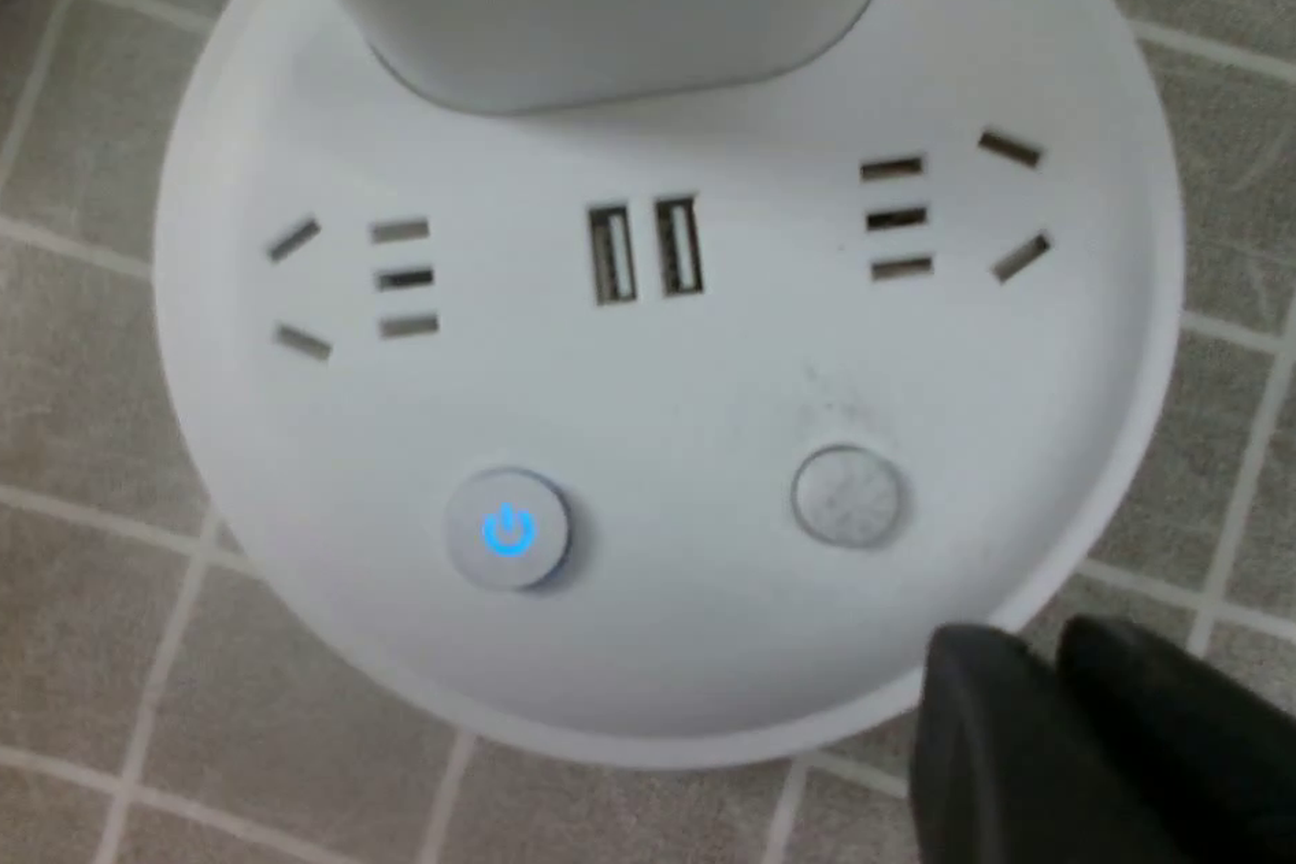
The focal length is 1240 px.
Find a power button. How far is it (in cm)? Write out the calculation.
Pixel: (504, 505)
Opposite edges: (447, 529), (567, 529)
Span in pixels = 567 - 447 = 120 px
True span ≈ 1.5 cm
Depth = focal length · true span / span in pixels = 1240 · 1.5 / 120 = 15.5 cm
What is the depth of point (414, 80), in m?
0.16
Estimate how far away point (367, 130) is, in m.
0.16
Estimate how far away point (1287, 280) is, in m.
0.18
